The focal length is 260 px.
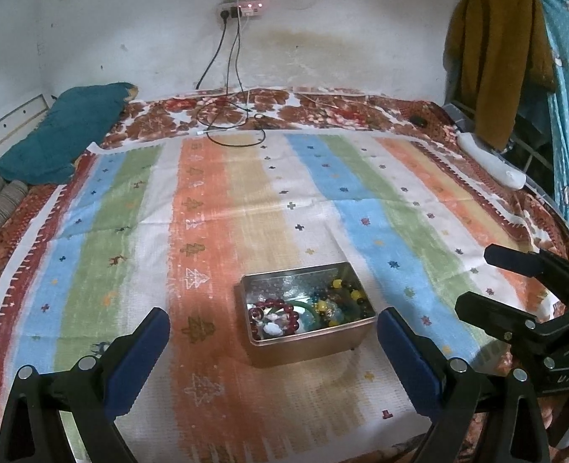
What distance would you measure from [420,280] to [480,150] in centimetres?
89.6

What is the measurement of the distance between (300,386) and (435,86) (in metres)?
1.532

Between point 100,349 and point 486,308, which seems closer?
point 486,308

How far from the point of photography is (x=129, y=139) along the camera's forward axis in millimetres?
713

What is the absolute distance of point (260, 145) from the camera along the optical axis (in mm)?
701

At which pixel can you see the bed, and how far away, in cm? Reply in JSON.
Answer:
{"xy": [226, 197], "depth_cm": 50.8}

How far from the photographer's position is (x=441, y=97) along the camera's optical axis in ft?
3.734

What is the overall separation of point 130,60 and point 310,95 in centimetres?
79.5

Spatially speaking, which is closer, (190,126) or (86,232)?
(86,232)

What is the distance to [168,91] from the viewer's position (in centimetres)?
90.9

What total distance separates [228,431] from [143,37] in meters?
1.239

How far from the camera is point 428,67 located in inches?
39.60

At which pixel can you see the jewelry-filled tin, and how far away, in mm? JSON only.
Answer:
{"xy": [312, 346], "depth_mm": 255}

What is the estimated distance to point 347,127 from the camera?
0.898 m

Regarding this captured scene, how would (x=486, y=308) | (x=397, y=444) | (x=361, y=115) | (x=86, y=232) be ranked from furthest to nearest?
(x=361, y=115)
(x=86, y=232)
(x=397, y=444)
(x=486, y=308)

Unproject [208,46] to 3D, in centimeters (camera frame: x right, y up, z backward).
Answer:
(-30.1, 76.1, -82.5)

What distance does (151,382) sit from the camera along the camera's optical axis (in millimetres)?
224

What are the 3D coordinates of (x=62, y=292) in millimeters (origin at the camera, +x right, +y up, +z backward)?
(-353, -95, -289)

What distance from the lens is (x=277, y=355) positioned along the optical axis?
9.84 inches
